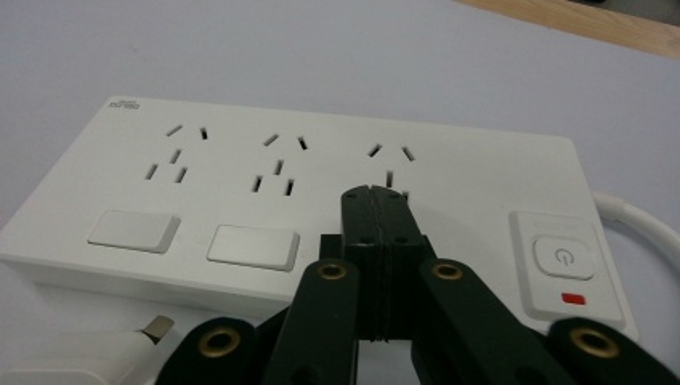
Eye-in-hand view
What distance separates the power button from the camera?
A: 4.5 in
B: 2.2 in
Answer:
A: 4.5 in
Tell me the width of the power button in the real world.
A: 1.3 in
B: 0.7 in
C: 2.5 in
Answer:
B: 0.7 in
